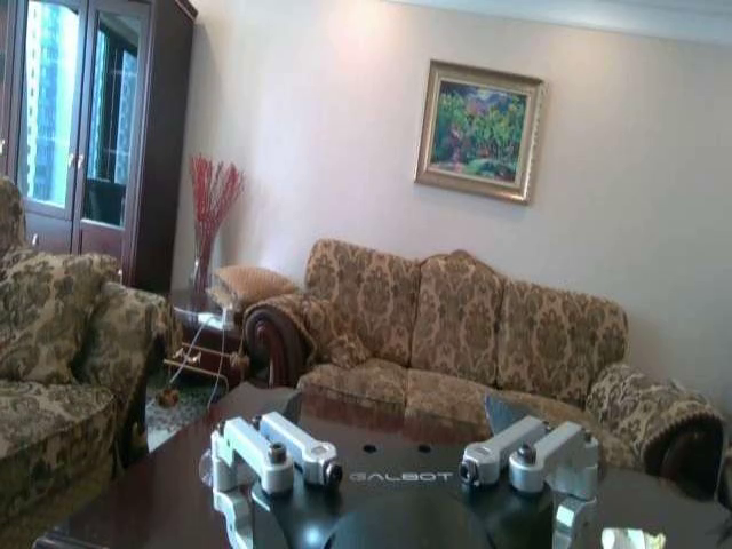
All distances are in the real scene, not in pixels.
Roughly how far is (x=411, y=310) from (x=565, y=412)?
0.954 m

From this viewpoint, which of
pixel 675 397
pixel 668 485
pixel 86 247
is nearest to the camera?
pixel 668 485

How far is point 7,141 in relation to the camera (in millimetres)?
2521

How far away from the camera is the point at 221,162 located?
2.797m

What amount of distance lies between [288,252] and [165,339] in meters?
1.364

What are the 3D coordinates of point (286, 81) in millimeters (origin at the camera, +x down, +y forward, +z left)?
(-1090, 2718, 617)

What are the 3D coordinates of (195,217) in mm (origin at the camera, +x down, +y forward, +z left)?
(-326, 2594, 1231)

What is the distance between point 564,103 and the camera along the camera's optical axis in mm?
2509

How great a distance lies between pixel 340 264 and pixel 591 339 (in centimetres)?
156.7

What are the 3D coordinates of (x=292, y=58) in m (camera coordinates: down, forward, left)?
(-1.211, 2.706, 0.573)

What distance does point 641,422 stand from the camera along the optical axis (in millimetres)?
1716

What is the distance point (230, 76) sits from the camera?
2.767m

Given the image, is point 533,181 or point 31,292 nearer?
point 31,292

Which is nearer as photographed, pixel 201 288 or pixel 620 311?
pixel 620 311

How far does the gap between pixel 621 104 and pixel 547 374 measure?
1467 millimetres

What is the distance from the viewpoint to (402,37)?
2611 mm

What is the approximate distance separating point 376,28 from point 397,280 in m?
1.373

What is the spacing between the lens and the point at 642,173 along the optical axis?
2460 millimetres

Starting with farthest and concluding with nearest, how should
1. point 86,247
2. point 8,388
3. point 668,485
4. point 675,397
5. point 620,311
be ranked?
point 86,247 → point 620,311 → point 675,397 → point 668,485 → point 8,388

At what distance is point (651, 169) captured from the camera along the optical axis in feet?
8.046

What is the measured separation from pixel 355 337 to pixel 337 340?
162 mm

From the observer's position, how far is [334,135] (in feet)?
8.835

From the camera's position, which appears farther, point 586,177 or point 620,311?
point 586,177
